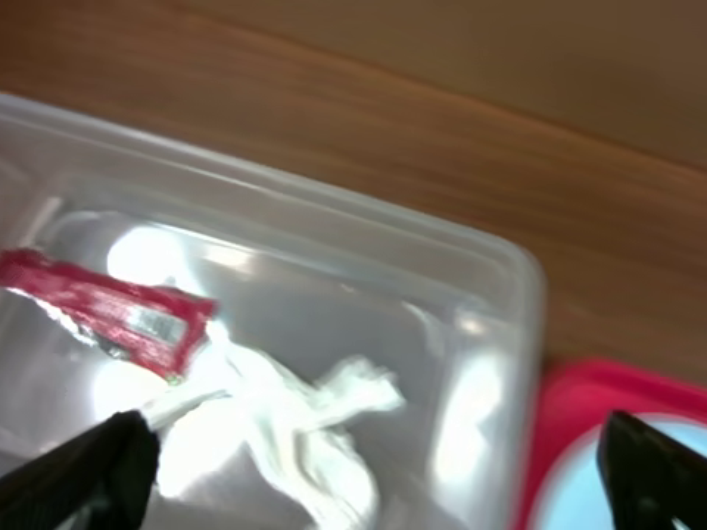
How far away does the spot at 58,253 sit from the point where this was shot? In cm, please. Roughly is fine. That's 31 centimeters.
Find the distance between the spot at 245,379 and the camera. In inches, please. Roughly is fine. 11 inches or so.
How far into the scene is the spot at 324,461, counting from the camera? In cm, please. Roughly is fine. Its depth is about 27 centimeters.
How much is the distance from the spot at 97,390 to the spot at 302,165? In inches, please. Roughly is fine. approx 8 inches
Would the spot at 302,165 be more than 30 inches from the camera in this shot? No
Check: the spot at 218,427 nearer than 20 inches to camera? Yes
